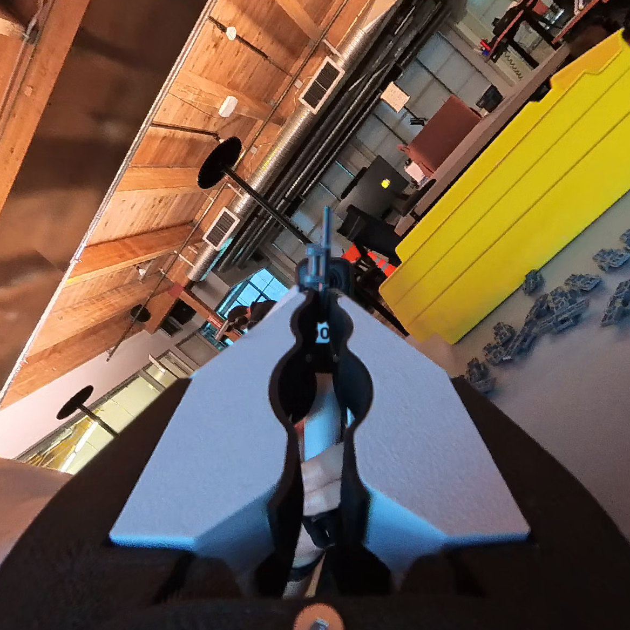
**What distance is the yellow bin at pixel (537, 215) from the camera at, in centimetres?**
39.1 centimetres

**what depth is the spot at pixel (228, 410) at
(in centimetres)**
8.6 centimetres

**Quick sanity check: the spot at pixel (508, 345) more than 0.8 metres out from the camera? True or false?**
False

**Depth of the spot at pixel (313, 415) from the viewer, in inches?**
10.3 inches

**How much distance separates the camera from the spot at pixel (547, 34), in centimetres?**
445.9 centimetres

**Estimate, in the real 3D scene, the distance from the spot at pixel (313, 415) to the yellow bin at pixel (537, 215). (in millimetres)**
283 millimetres

